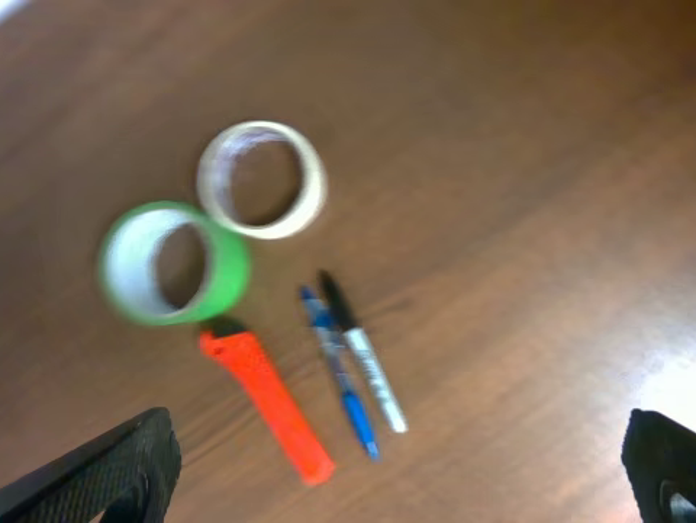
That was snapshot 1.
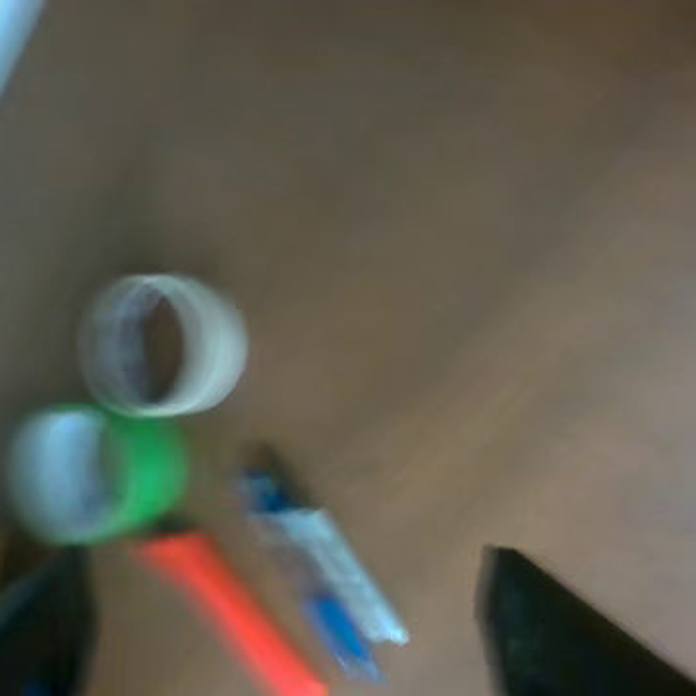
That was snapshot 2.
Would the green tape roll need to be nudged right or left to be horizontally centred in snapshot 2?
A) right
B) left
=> A) right
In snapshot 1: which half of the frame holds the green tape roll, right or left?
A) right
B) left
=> B) left
